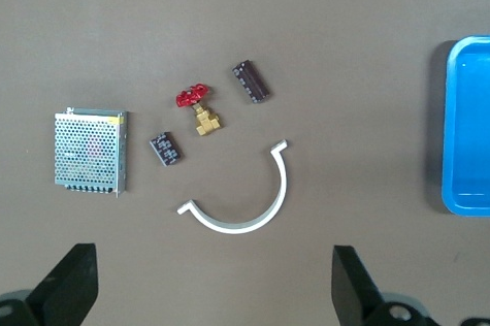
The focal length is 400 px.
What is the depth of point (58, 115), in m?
0.599
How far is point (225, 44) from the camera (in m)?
0.612
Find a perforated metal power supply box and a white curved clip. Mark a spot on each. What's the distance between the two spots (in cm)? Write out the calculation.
Perforated metal power supply box: pixel (90, 136), depth ≈ 60.0 cm
White curved clip: pixel (232, 229), depth ≈ 62.0 cm
Offset in the image plane ≈ 25.8 cm
Depth offset = 62.0 - 60.0 = 2.0 cm
Total distance = √(offset in the image plane² + depth offset²) = √(25.8² + 2.0²) = 25.9 cm
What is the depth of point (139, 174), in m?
0.640
